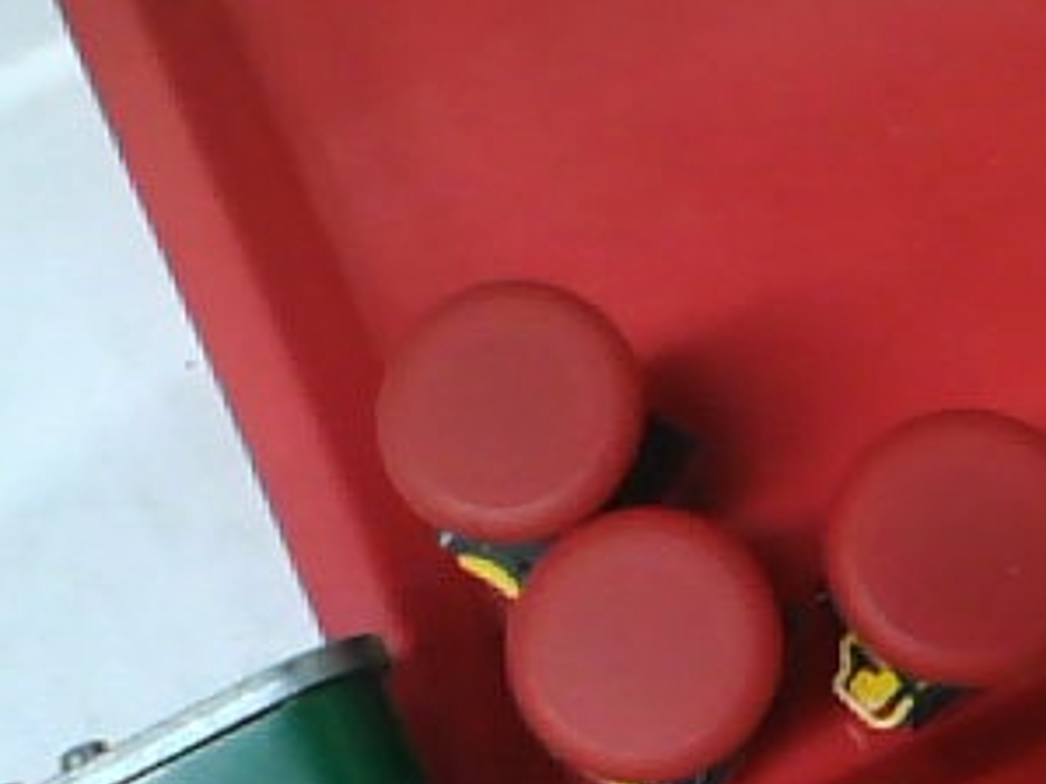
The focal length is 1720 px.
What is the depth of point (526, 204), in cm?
32.8
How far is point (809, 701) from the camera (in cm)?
30.6
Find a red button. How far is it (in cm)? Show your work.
Location: (512, 411)
Edges: (379, 411), (645, 411)
Size in the image = 645 - 379 = 266 px
Real size ~ 3.8 cm
Depth = focal length * real size / size in the image = 1720 * 3.8 / 266 = 24.6 cm
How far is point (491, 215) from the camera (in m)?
0.328
